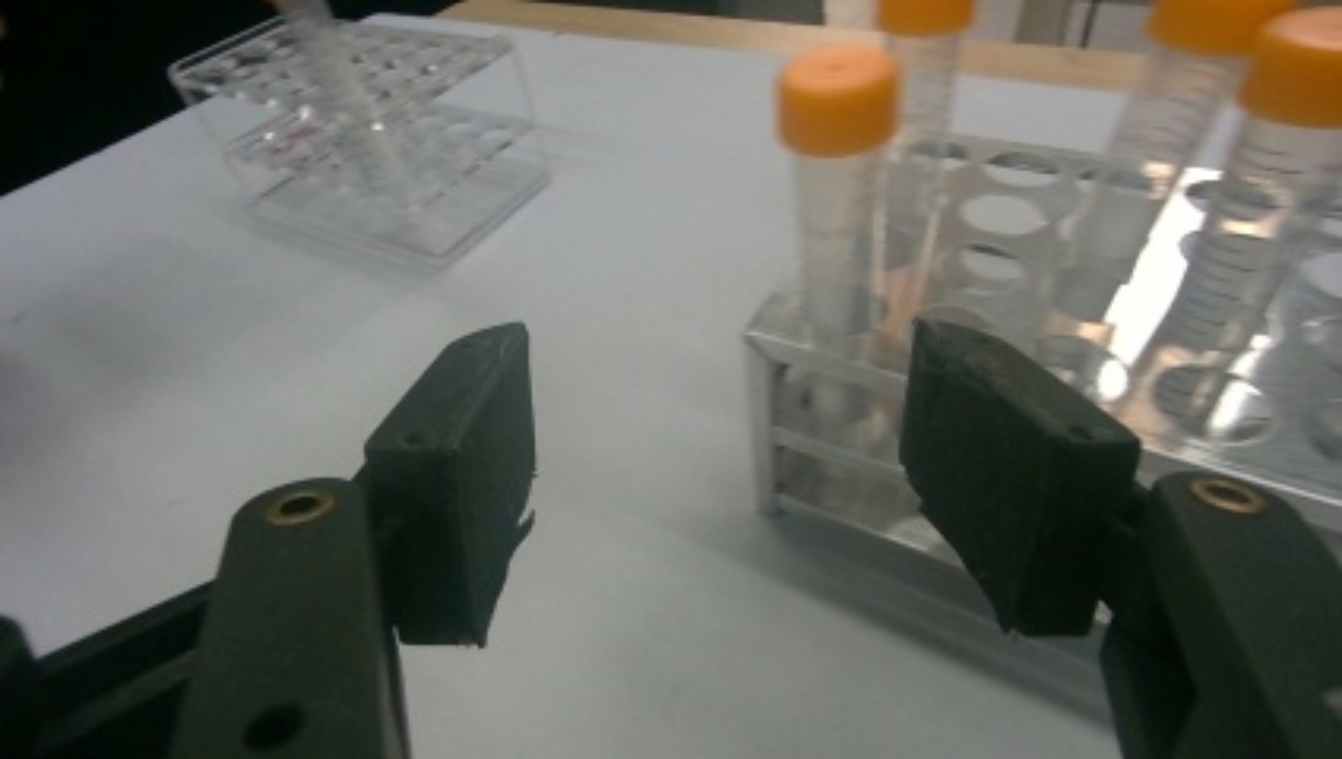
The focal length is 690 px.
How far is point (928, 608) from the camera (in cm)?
18.0
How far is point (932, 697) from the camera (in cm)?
16.4
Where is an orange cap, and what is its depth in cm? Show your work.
Position in the image: (840, 80)
Opposite edges: (780, 102), (897, 102)
Size in pixels = 897 - 780 = 117 px
Actual size ≈ 1.9 cm
Depth = focal length * actual size / size in pixels = 690 * 1.9 / 117 = 11.2 cm
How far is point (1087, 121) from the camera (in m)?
0.331
